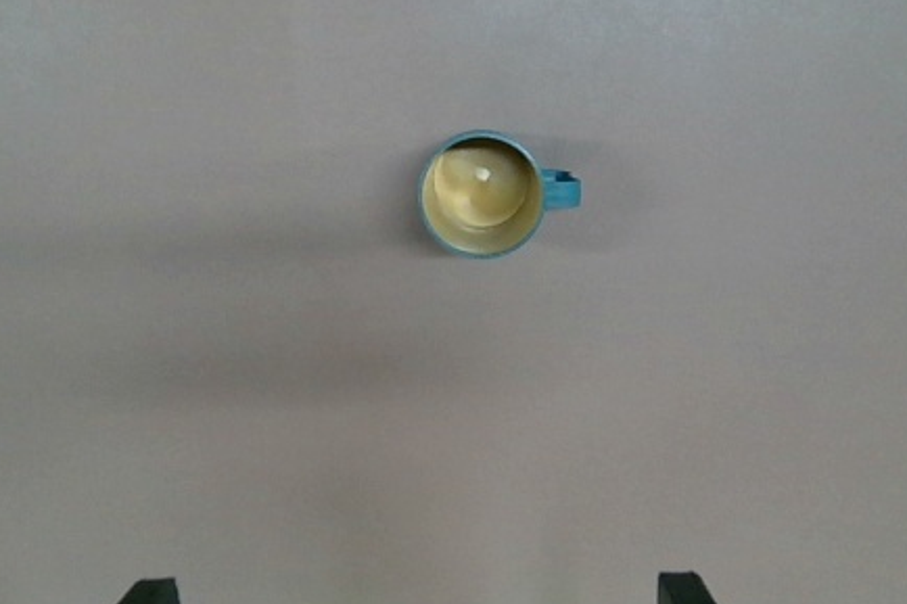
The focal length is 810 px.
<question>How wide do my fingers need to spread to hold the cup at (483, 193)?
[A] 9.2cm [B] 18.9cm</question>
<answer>[A] 9.2cm</answer>
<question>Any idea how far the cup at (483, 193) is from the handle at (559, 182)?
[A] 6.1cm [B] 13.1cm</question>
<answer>[A] 6.1cm</answer>
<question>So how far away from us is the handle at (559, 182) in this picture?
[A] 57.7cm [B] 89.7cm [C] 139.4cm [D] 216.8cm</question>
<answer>[A] 57.7cm</answer>
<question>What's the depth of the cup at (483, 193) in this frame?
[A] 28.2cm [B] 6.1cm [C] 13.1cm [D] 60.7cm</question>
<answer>[D] 60.7cm</answer>
